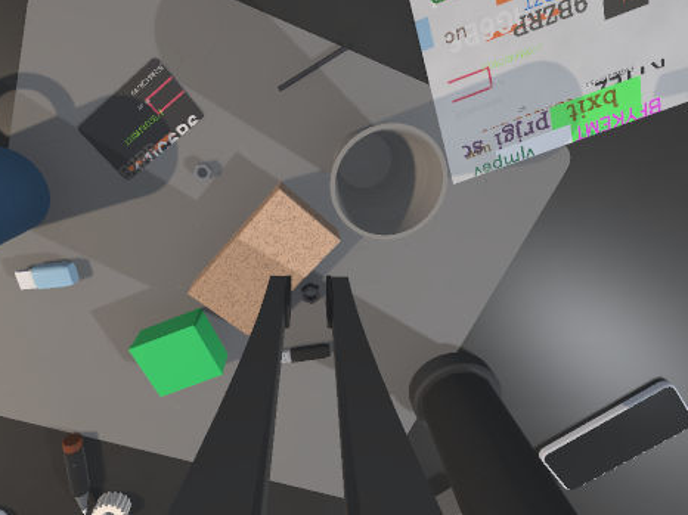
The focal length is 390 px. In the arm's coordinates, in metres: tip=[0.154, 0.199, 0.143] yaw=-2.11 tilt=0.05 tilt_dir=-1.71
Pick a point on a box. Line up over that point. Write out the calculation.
Box: at (262, 256)
Going straight down, the gripper lands at: (300, 185)
Error right in the image ≈ -0.032 m
Error up in the image ≈ -0.053 m
Image right, in the arm's axes = (cos(yaw), sin(yaw)) = (cos(-2.11), sin(-2.11)) = (-0.513, -0.858)
Image up, in the arm's axes = (-sin(yaw), cos(yaw)) = (0.858, -0.513)
Move = error right × image right + error up × image up = -0.032 × (-0.513, -0.858) + (-0.053) × (0.858, -0.513) = (-0.029, 0.055) m
Target = tip + move = (0.154, 0.199) + (-0.029, 0.055) = (0.125, 0.254) m
Length of the move = √((-0.029)² + 0.055²) = 0.062 m
Already lined up (within 0.02 m)? 0.062 ≥ 0.02, so no
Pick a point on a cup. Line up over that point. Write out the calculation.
Cup: at (387, 180)
Going straight down, the gripper lands at: (300, 185)
Error right in the image ≈ 0.070 m
Error up in the image ≈ 0.007 m
Image right, in the arm's axes = (cos(yaw), sin(yaw)) = (cos(-2.11), sin(-2.11)) = (-0.513, -0.858)
Image up, in the arm's axes = (-sin(yaw), cos(yaw)) = (0.858, -0.513)
Move = error right × image right + error up × image up = 0.070 × (-0.513, -0.858) + 0.007 × (0.858, -0.513) = (-0.030, -0.064) m
Target = tip + move = (0.154, 0.199) + (-0.030, -0.064) = (0.124, 0.135) m
Length of the move = √((-0.030)² + (-0.064)²) = 0.071 m
Already lined up (within 0.02 m)? 0.071 ≥ 0.02, so no
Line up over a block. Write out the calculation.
Block: at (179, 351)
Going straight down, the gripper lands at: (300, 185)
Error right in the image ≈ -0.107 m
Error up in the image ≈ -0.144 m
Image right, in the arm's axes = (cos(yaw), sin(yaw)) = (cos(-2.11), sin(-2.11)) = (-0.513, -0.858)
Image up, in the arm's axes = (-sin(yaw), cos(yaw)) = (0.858, -0.513)
Move = error right × image right + error up × image up = -0.107 × (-0.513, -0.858) + (-0.144) × (0.858, -0.513) = (-0.069, 0.166) m
Target = tip + move = (0.154, 0.199) + (-0.069, 0.166) = (0.085, 0.365) m
Length of the move = √((-0.069)² + 0.166²) = 0.180 m
Already lined up (within 0.02 m)? 0.180 ≥ 0.02, so no
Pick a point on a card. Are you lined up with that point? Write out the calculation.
Card: at (140, 120)
Going straight down, the gripper lands at: (300, 185)
Error right in the image ≈ -0.126 m
Error up in the image ≈ 0.051 m
Image right, in the arm's axes = (cos(yaw), sin(yaw)) = (cos(-2.11), sin(-2.11)) = (-0.513, -0.858)
Image up, in the arm's axes = (-sin(yaw), cos(yaw)) = (0.858, -0.513)
Move = error right × image right + error up × image up = -0.126 × (-0.513, -0.858) + 0.051 × (0.858, -0.513) = (0.108, 0.082) m
Target = tip + move = (0.154, 0.199) + (0.108, 0.082) = (0.262, 0.281) m
Length of the move = √(0.108² + 0.082²) = 0.136 m
Lined up (within 0.02 m)? 0.136 ≥ 0.02, so no
